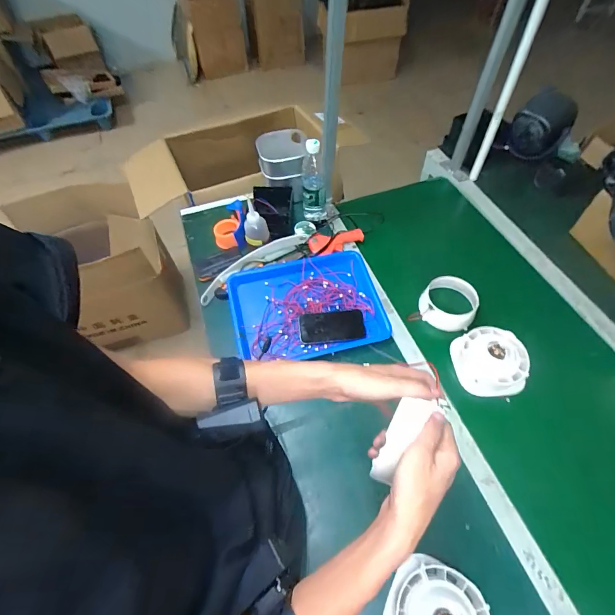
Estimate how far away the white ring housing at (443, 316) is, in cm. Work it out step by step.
Edge pixels: (418, 304), (479, 304)
True span ≈ 14.3 cm
Span in pixels = 479 - 418 = 61 px
Focal length ≈ 350 px
Distance = focal length · true span / span in pixels = 350 · 14.3 / 61 = 82.0 cm
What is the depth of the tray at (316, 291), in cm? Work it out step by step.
Edge pixels: (232, 324), (378, 295)
True span ≈ 34.5 cm
Span in pixels = √((378 - 232)² + (324 - 295)²) = 149 px
Distance = focal length · true span / span in pixels = 350 · 34.5 / 149 = 81.0 cm
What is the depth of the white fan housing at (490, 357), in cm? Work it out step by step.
Edge pixels: (451, 361), (530, 361)
True span ≈ 16.3 cm
Span in pixels = 530 - 451 = 79 px
Distance = focal length · true span / span in pixels = 350 · 16.3 / 79 = 72.2 cm
